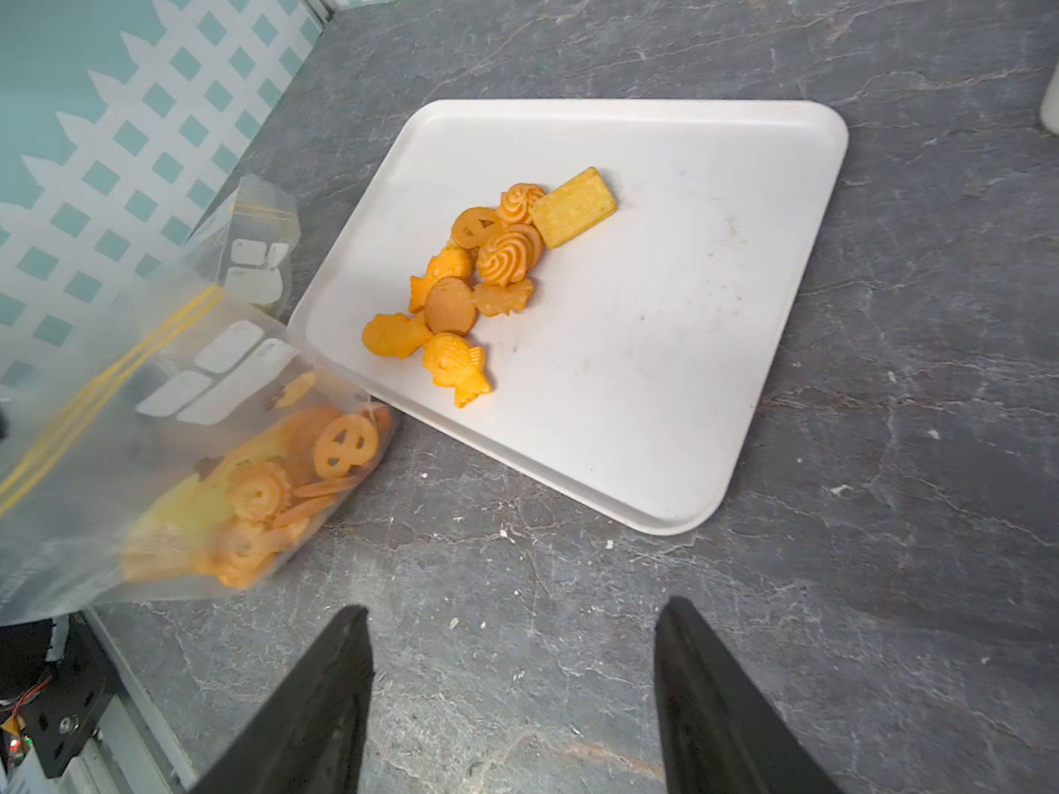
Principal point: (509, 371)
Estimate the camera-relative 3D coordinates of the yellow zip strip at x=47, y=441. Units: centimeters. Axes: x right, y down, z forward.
(-17.4, 3.0, 19.2)
